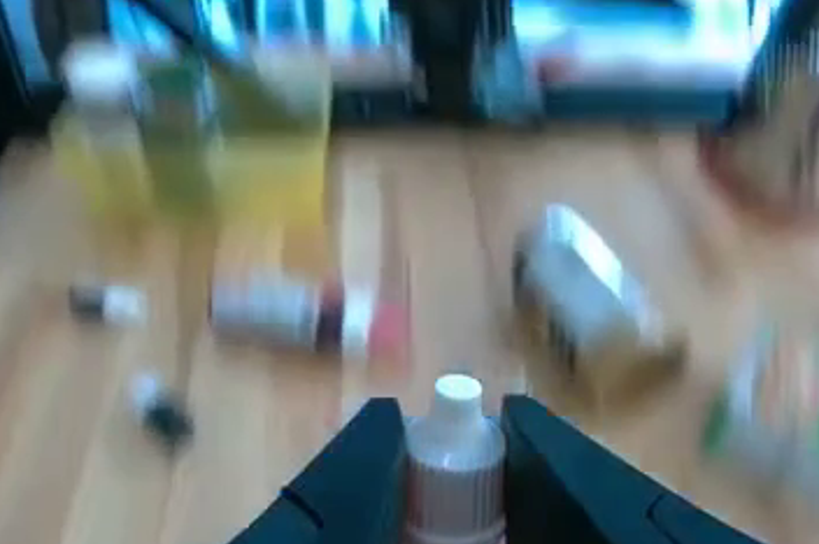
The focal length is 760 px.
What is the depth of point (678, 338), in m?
0.39
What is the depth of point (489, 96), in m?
0.64
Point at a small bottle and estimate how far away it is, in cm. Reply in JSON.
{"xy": [271, 310], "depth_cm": 43.8}
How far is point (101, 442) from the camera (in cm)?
40.0
